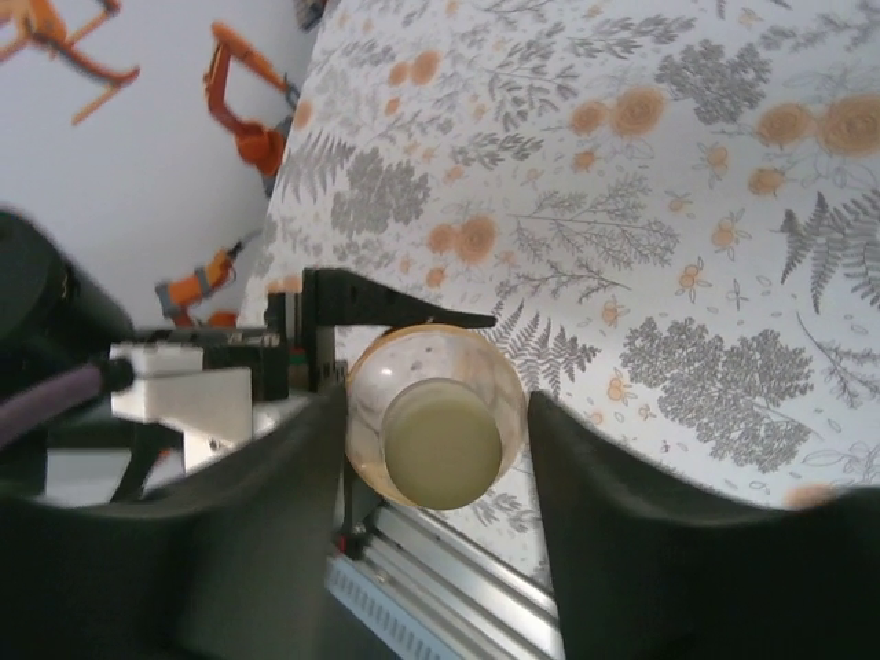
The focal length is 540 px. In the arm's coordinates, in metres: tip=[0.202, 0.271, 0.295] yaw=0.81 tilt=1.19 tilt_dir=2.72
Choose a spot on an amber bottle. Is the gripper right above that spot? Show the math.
Amber bottle: at (366, 413)
Going straight down, the gripper lands at: (436, 397)
Error right in the image ~ -0.026 m
Error up in the image ~ -0.004 m
Image right, in the arm's axes = (cos(yaw), sin(yaw)) = (cos(0.81), sin(0.81)) = (0.689, 0.724)
Image up, in the arm's axes = (-sin(yaw), cos(yaw)) = (-0.724, 0.689)
Move = error right * image right + error up * image up = -0.026 * (0.689, 0.724) + (-0.004) * (-0.724, 0.689) = (-0.015, -0.022) m
New position = tip + move = (0.202, 0.271) + (-0.015, -0.022) = (0.187, 0.249) m
Distance to move = sqrt((-0.015)**2 + (-0.022)**2) = 0.027 m
Lined up (within 0.02 m)? 0.027 >= 0.02, so no
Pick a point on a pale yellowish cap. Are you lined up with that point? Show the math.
Pale yellowish cap: at (440, 443)
Going straight down, the gripper lands at: (436, 397)
Error right in the image ~ 0.010 m
Error up in the image ~ -0.012 m
Image right, in the arm's axes = (cos(yaw), sin(yaw)) = (cos(0.81), sin(0.81)) = (0.689, 0.724)
Image up, in the arm's axes = (-sin(yaw), cos(yaw)) = (-0.724, 0.689)
Move = error right * image right + error up * image up = 0.010 * (0.689, 0.724) + (-0.012) * (-0.724, 0.689) = (0.016, -0.001) m
New position = tip + move = (0.202, 0.271) + (0.016, -0.001) = (0.218, 0.270) m
Distance to move = sqrt(0.016**2 + (-0.001)**2) = 0.016 m
Lined up (within 0.02 m)? 0.016 < 0.02, so yes
